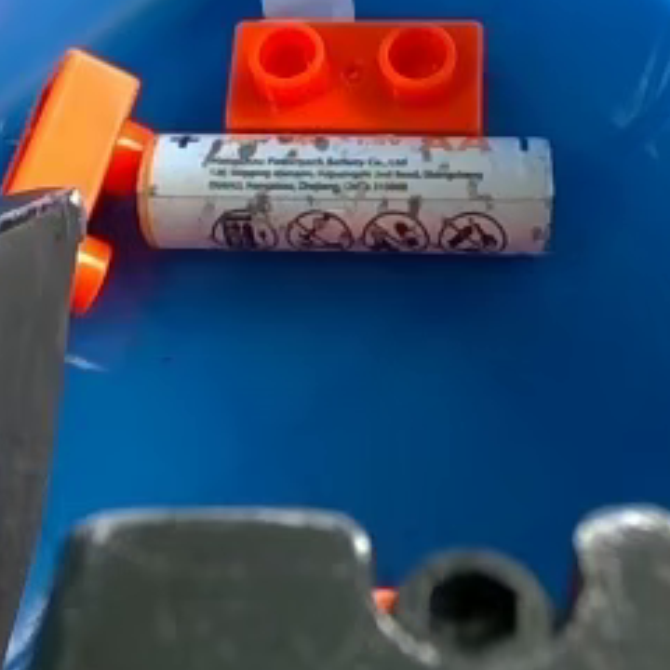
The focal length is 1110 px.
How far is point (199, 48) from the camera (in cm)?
16.0
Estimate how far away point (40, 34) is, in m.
0.158
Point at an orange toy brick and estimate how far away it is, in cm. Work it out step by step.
Location: (302, 73)
Endpoints: (233, 75), (481, 79)
Apparent size = sqrt((481 - 233)**2 + (79 - 75)**2) = 248 px
Real size ~ 3.2 cm
Distance = focal length * real size / apparent size = 1110 * 3.2 / 248 = 14.3 cm
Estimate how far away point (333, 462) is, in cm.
13.4
